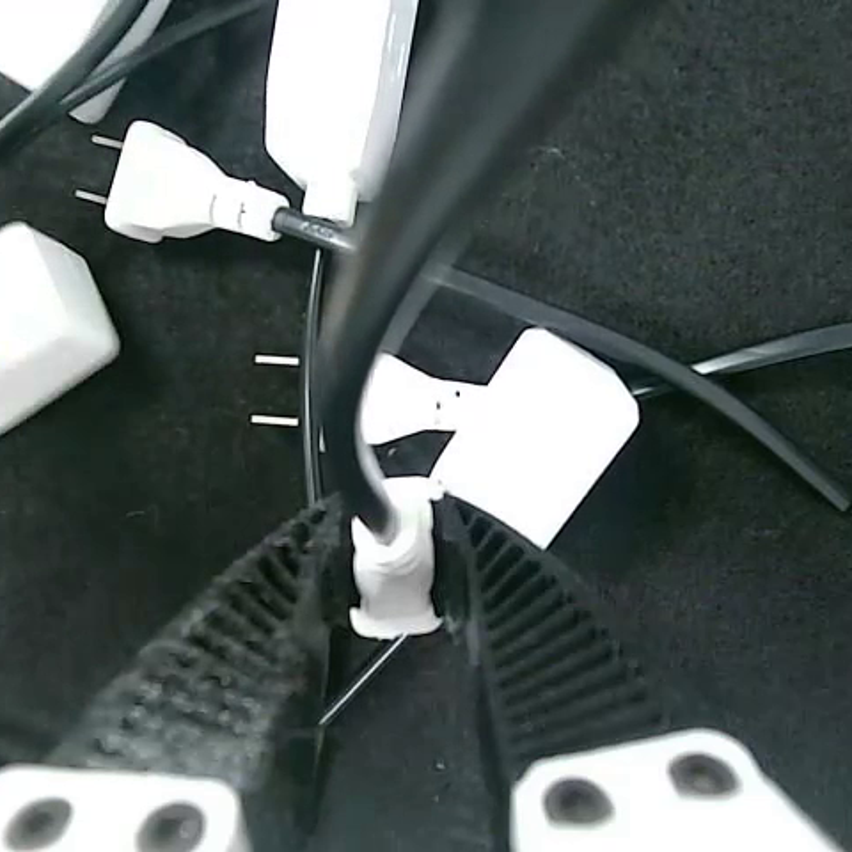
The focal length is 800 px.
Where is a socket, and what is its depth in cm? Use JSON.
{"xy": [327, 91], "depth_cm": 15.1}
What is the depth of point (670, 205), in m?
0.17
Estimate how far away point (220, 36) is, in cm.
18.2
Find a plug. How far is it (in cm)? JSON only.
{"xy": [393, 588], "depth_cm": 12.3}
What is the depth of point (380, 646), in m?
0.17
